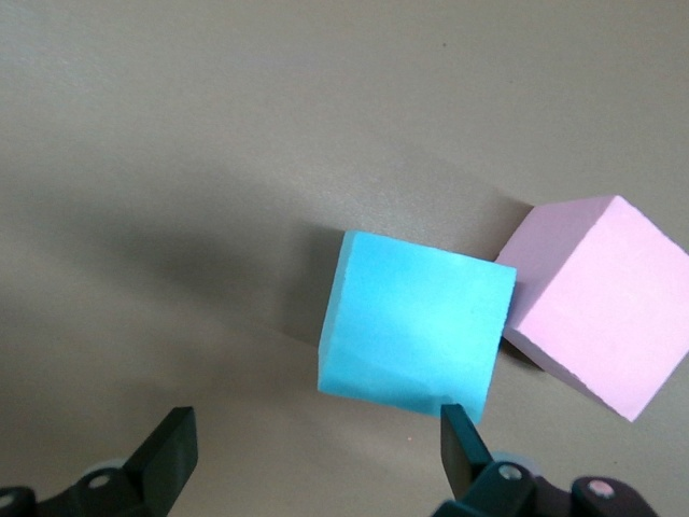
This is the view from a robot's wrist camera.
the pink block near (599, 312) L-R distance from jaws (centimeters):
right by 10.5
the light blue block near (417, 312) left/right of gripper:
right
